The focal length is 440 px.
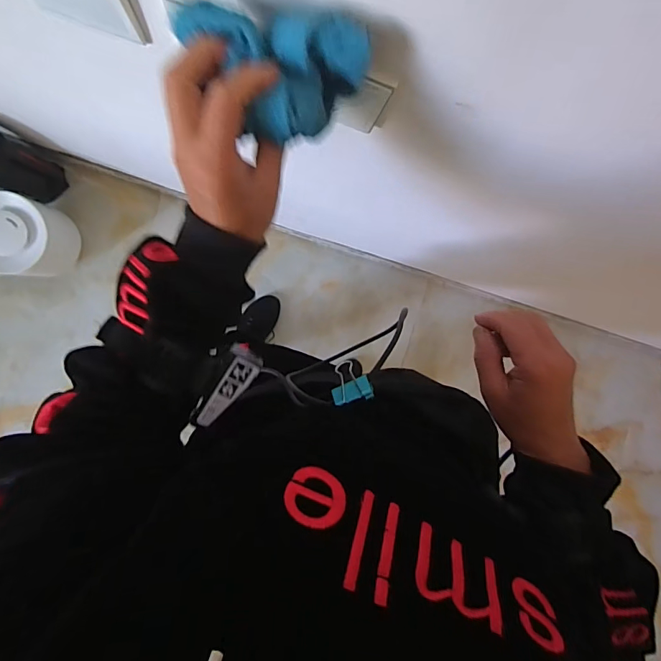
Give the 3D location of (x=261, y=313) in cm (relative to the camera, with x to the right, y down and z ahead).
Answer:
(-19.9, -4.9, 126.9)

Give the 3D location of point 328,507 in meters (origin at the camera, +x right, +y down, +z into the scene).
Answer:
(-0.001, 0.090, 0.222)

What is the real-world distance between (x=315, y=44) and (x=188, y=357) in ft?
0.746

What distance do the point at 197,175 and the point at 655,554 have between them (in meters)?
2.088

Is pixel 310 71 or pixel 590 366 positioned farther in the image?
pixel 590 366

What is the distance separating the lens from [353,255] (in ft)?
4.127

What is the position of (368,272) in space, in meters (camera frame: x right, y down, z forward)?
(0.112, -0.172, 1.303)

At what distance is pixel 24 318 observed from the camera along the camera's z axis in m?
1.285

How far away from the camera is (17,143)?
1014 mm

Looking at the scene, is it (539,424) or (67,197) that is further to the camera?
(67,197)

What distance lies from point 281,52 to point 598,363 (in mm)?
1552

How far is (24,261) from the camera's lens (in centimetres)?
100.9

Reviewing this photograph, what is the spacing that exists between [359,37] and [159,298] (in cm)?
20.4

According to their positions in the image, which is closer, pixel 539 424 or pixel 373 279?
pixel 539 424

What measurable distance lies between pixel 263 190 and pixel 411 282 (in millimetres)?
1056

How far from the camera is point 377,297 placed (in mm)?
1309

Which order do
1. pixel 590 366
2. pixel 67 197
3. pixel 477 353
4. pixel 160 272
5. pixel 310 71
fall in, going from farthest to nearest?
pixel 590 366, pixel 67 197, pixel 477 353, pixel 160 272, pixel 310 71

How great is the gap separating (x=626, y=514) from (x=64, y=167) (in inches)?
84.57

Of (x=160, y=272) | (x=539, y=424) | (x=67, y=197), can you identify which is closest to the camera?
(x=160, y=272)

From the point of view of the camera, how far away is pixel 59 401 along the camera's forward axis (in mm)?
293

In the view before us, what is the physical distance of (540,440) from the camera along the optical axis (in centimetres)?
33.3

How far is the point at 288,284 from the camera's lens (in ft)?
4.306

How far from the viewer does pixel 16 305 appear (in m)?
1.255
